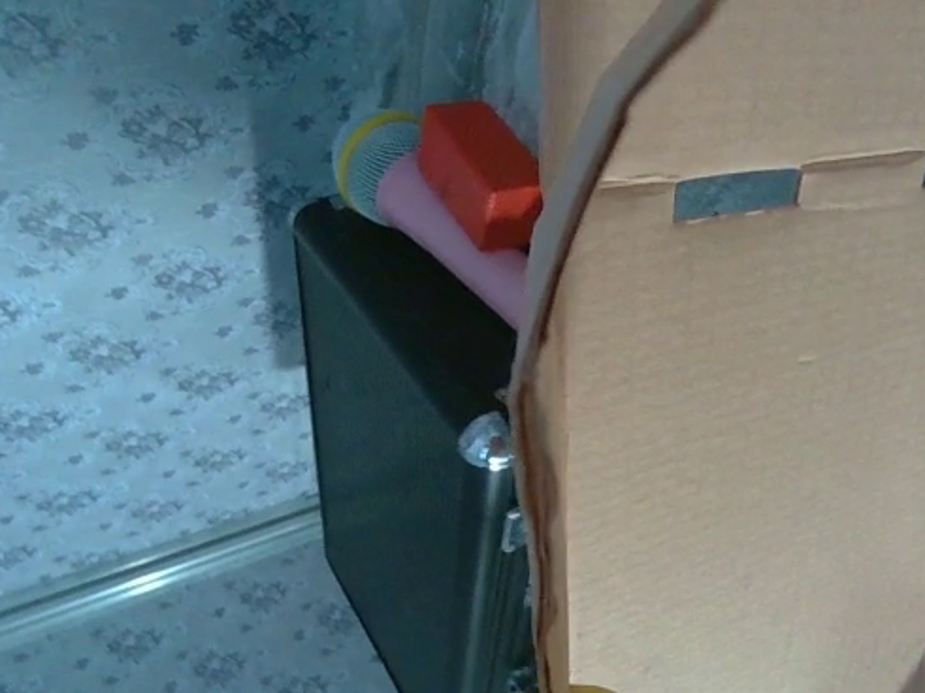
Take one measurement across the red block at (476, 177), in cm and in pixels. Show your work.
Physical span ≈ 4.0 cm
Edge pixels: (443, 203), (520, 143)
Span in the image = √((520 - 443)² + (203 - 143)²) = 98 px
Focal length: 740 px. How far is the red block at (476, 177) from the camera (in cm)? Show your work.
Distance from the camera = focal length × physical span / span in the image = 740 × 4.0 / 98 = 30.2 cm
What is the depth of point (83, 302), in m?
0.493
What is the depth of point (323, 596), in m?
0.818
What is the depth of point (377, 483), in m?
0.388
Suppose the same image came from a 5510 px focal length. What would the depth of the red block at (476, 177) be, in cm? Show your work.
Distance from the camera = focal length × physical span / span in the image = 5510 × 4.0 / 98 = 224.9 cm
